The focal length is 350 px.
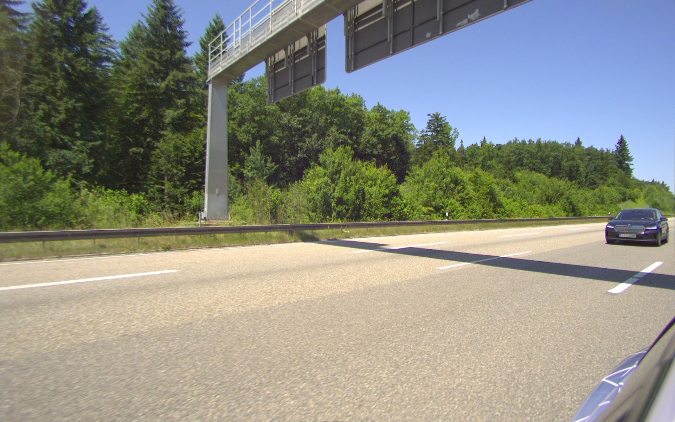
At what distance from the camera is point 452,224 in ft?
84.1

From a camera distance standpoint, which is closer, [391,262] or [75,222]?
[391,262]

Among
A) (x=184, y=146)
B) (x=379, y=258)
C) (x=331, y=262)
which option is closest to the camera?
(x=331, y=262)

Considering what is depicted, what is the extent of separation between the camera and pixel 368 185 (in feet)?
89.4

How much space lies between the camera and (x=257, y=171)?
142 feet

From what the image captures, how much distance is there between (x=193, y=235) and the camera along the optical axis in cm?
1417

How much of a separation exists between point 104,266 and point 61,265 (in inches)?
46.0

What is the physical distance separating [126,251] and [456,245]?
1229cm

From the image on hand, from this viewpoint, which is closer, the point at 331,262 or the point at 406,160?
the point at 331,262

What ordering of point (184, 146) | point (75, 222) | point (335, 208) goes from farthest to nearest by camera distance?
point (184, 146)
point (335, 208)
point (75, 222)

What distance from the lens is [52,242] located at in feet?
38.1

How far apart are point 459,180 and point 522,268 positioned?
2724 centimetres

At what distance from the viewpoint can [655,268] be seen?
8.91 metres

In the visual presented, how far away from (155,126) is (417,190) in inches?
1411

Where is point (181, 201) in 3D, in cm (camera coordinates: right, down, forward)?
(-1679, -61, 3869)

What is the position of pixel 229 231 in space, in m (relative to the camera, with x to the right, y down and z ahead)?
(-4.33, 0.99, 14.62)

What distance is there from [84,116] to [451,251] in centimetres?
3668

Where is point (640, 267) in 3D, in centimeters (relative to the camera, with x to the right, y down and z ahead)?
(798, 150, 905)

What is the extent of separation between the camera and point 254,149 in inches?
1678

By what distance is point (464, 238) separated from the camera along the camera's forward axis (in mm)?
17505

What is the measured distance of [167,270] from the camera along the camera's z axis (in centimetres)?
836

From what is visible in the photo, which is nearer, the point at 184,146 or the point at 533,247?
the point at 533,247

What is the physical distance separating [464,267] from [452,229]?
16672 mm
